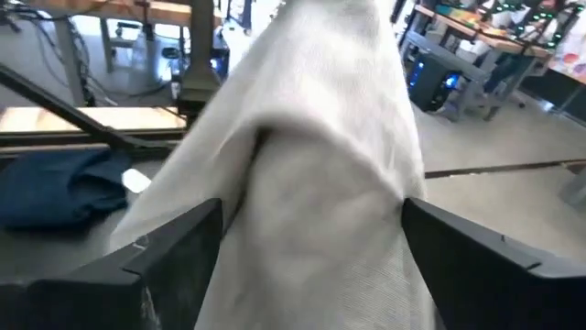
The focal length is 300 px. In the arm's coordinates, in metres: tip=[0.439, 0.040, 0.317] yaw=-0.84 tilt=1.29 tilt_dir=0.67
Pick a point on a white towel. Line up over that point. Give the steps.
White towel: at (299, 146)
Going straight down, the gripper lands at: (319, 213)
Gap right in the picture ≈ -0.011 m
Gap up in the picture ≈ 0.011 m
Picture right, in the arm's axes = (cos(yaw), sin(yaw)) = (cos(-0.84), sin(-0.84)) = (0.667, -0.745)
Picture up, in the arm's axes = (-sin(yaw), cos(yaw)) = (0.745, 0.667)
Move = gap right * picture right + gap up * picture up = -0.011 * (0.667, -0.745) + 0.011 * (0.745, 0.667) = (0.001, 0.016) m
Goal = tip + move = (0.439, 0.040) + (0.001, 0.016) = (0.440, 0.056) m
Length of the move = sqrt(0.001^2 + 0.016^2) = 0.016 m
Lined up to begin with (within 0.02 m)? 0.016 < 0.02, so yes
